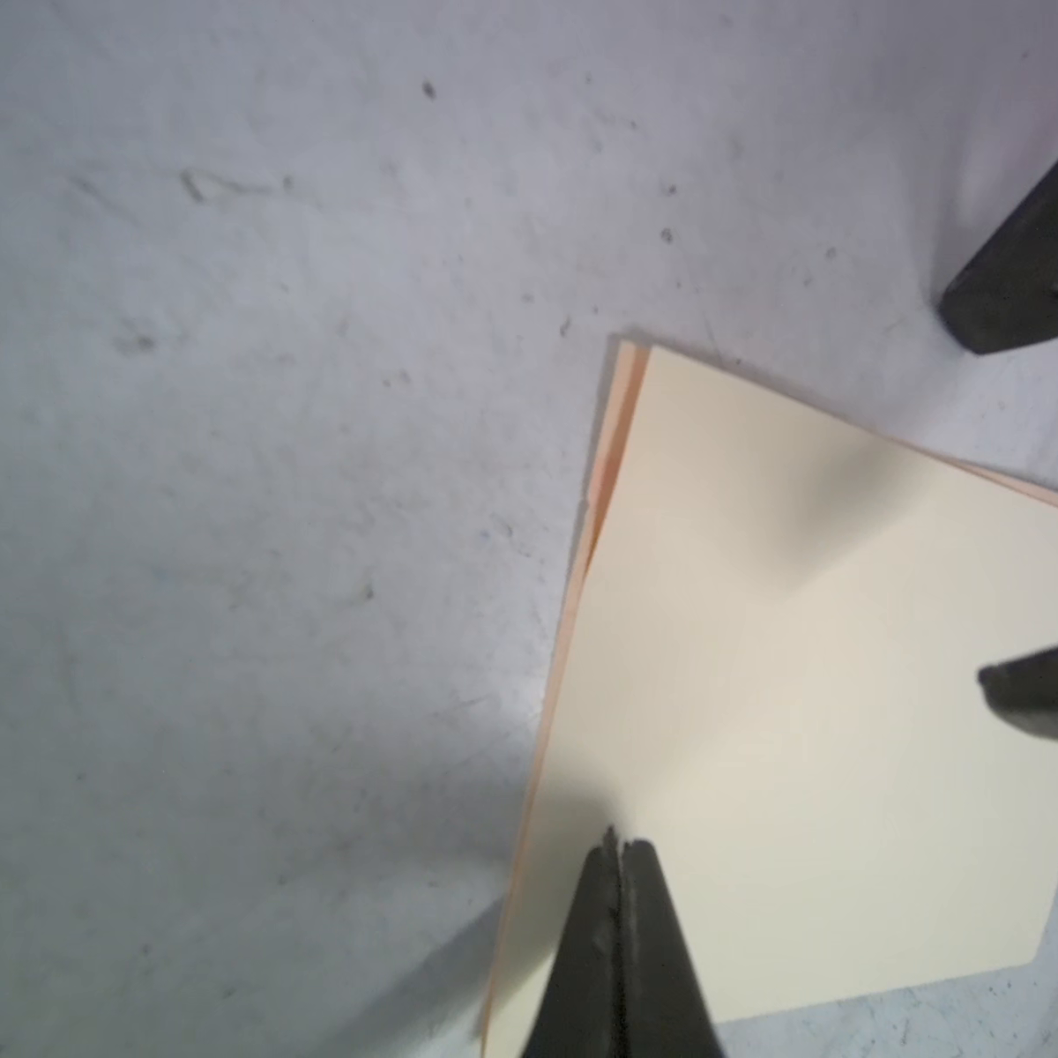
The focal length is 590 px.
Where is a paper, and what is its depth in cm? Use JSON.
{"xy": [802, 592], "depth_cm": 9.6}
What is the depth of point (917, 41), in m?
0.09
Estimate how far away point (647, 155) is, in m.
0.07
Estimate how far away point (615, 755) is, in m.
0.09
